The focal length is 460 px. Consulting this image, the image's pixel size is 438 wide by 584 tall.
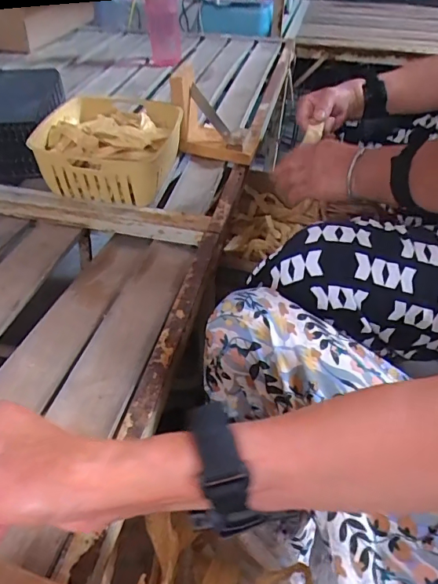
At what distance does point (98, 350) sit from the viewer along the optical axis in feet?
1.439

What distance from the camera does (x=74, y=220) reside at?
0.605 m

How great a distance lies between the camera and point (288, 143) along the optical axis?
1646 mm

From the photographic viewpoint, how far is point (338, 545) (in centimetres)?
30.1

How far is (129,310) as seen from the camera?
48.2cm

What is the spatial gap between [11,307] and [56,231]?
140 millimetres

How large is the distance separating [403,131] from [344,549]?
0.671m

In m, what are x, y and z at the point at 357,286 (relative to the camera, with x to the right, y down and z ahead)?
(0.132, -0.005, 0.438)

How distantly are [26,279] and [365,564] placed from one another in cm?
42.8

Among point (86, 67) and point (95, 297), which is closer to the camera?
point (95, 297)

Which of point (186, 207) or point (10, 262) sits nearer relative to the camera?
point (10, 262)

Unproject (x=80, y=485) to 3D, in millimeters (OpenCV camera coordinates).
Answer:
(-68, 95, 225)

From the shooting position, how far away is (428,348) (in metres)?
0.498

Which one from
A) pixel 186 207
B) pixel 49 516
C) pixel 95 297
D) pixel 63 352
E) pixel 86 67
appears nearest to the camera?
pixel 49 516

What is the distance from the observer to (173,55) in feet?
3.321

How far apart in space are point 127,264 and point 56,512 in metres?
0.356

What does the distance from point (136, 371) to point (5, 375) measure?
118 mm

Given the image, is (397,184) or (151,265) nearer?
(397,184)

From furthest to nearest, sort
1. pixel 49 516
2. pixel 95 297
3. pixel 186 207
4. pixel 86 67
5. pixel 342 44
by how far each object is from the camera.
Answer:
pixel 342 44 → pixel 86 67 → pixel 186 207 → pixel 95 297 → pixel 49 516

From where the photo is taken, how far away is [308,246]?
0.450 metres

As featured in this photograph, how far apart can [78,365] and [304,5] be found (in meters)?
1.596

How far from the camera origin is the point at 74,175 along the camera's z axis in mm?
606

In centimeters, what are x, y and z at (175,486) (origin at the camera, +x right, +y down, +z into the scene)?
(-2.2, 10.0, 23.7)
